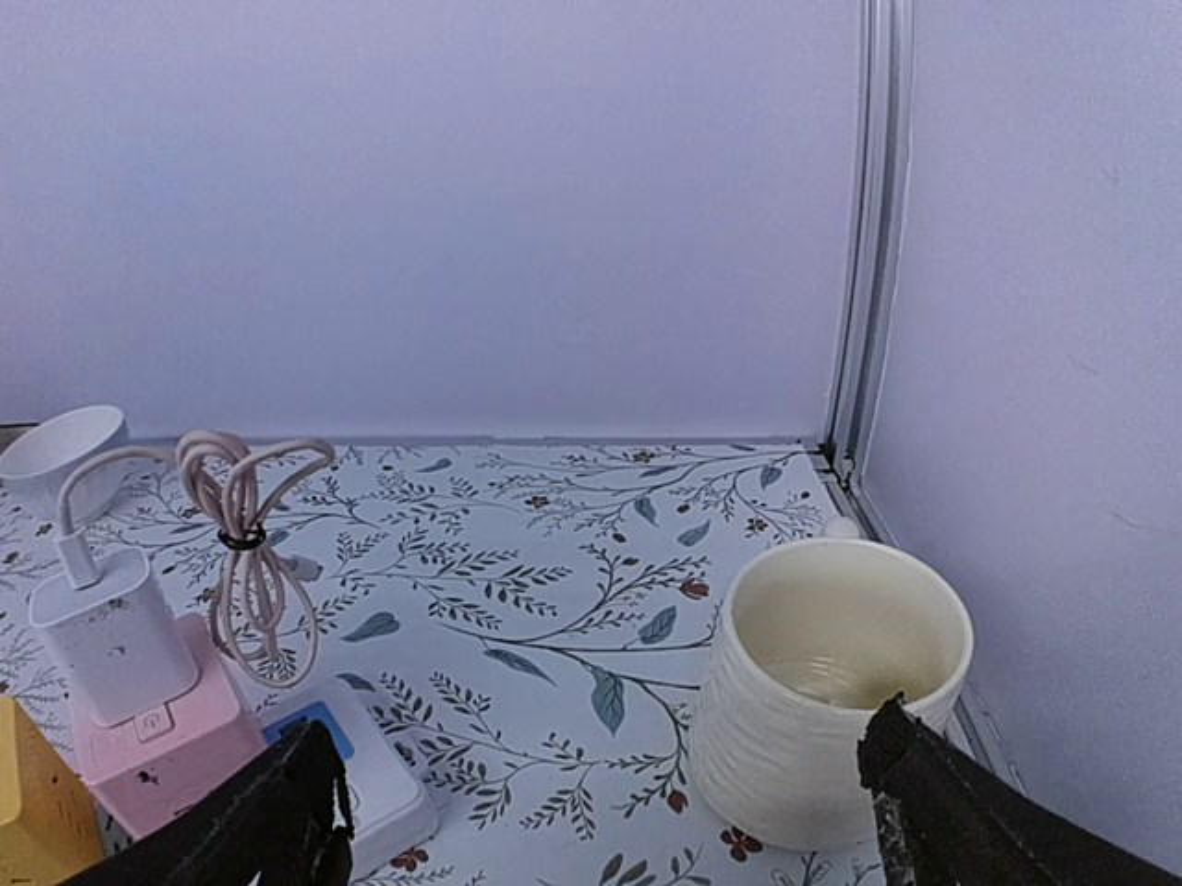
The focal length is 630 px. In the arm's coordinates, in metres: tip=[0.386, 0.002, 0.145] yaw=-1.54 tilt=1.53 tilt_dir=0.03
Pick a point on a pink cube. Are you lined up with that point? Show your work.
Pink cube: pixel (154, 765)
Going straight down, the gripper lands: below the image
Offset right in the image ≈ -0.131 m
Offset up in the image ≈ 0.018 m
Image right, in the arm's axes = (cos(yaw), sin(yaw)) = (cos(-1.54), sin(-1.54)) = (0.031, -1.000)
Image up, in the arm's axes = (-sin(yaw), cos(yaw)) = (1.000, 0.031)
Move = offset right * image right + offset up * image up = -0.131 * (0.031, -1.000) + 0.018 * (1.000, 0.031) = (0.014, 0.132) m
Target = tip + move = (0.386, 0.002) + (0.014, 0.132) = (0.400, 0.134) m
Length of the move = sqrt(0.014^2 + 0.132^2) = 0.133 m
Lined up (within 0.02 m)? 0.133 >= 0.02, so no
